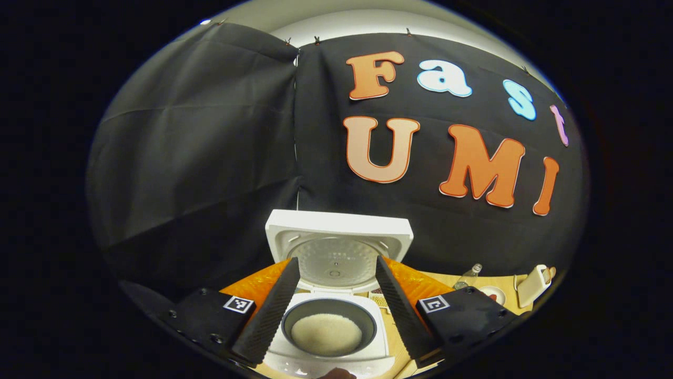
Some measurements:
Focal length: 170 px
depth reading for pixel (200, 156): 42.1 cm
straight-line distance pixel (210, 133) to pixel (200, 156): 9.7 cm
estimated depth of pixel (267, 99): 62.4 cm
farther from lens, pixel (405, 222) or pixel (271, 71): Pixel (271, 71)
